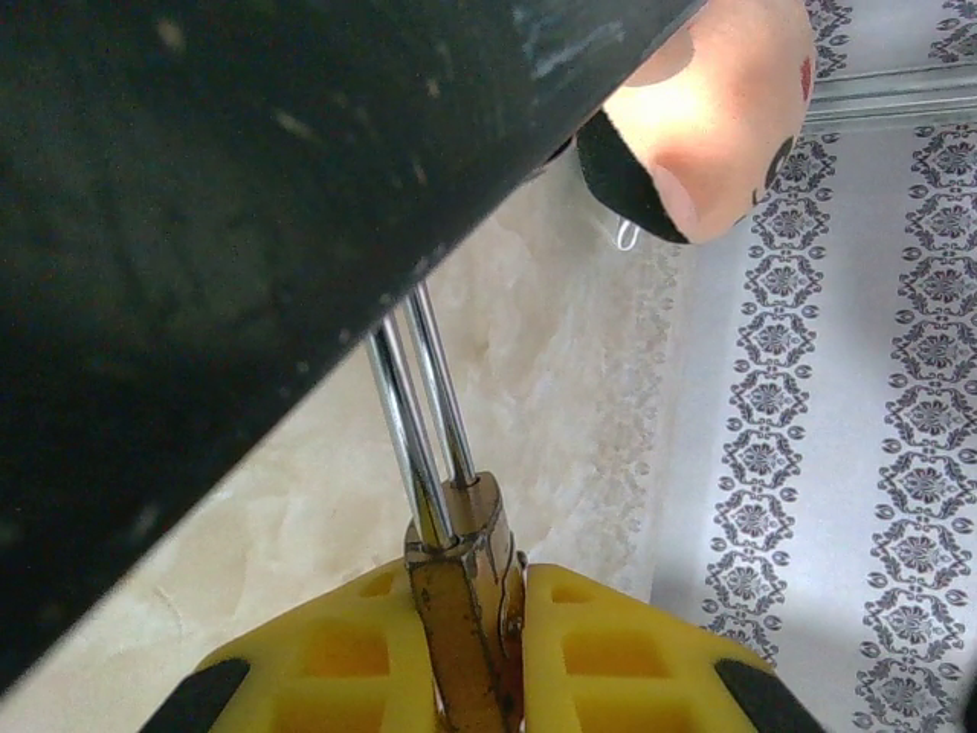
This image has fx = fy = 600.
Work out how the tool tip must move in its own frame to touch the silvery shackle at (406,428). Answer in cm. left by 1.1 cm; up by 3.5 cm; back by 0.8 cm
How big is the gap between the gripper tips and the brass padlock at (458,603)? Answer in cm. 2.2 cm
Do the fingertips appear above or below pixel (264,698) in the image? above
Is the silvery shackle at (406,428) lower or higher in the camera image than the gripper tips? higher
